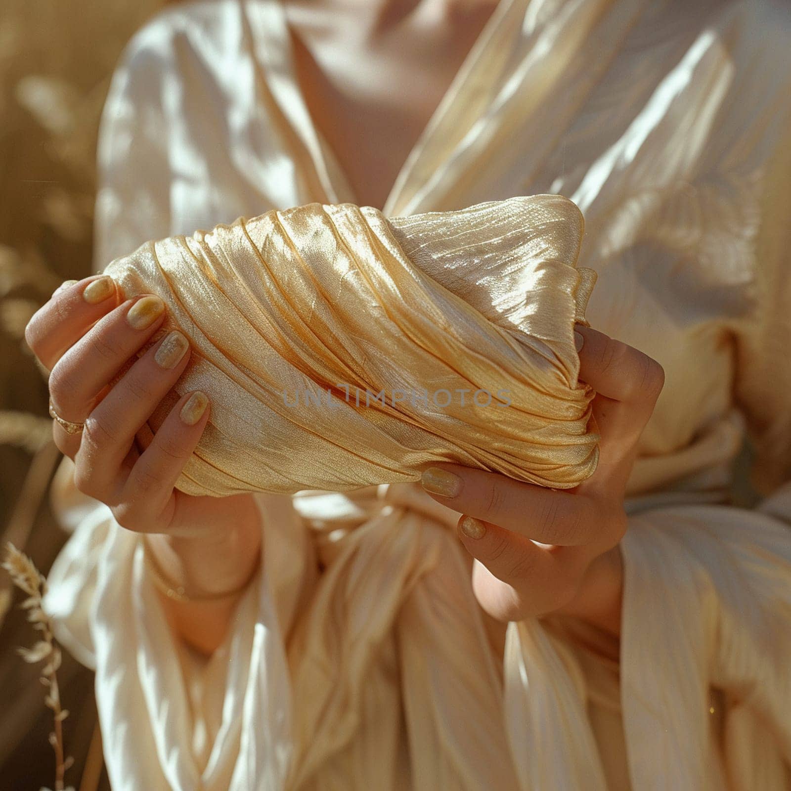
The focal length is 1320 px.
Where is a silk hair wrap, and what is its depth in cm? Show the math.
Location: (379, 346)
Endpoints: (126, 294), (573, 346)
Size in the image = √((573 − 126)² + (346 − 294)²) = 450 px
Physical size ≈ 20.0 cm
Depth = focal length × physical size / size in the image = 1320 × 20.0 / 450 = 58.7 cm
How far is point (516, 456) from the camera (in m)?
0.59
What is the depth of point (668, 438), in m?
0.79
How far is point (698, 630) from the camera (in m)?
0.71
